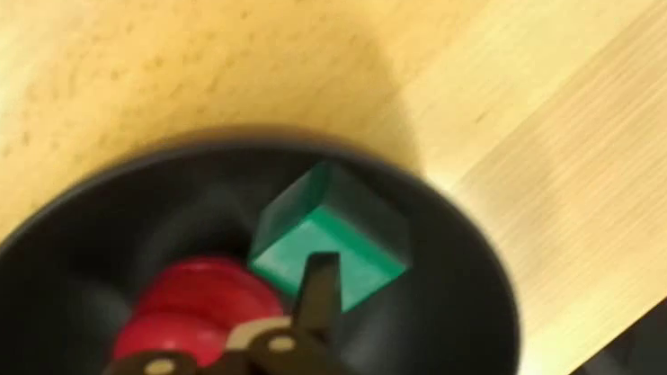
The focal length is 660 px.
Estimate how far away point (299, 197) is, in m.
0.21
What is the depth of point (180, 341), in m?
0.19
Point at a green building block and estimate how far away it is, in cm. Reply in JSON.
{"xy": [308, 237], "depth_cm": 19.9}
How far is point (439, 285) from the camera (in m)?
0.24
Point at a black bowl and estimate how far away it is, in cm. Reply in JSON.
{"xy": [457, 299], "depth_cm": 23.0}
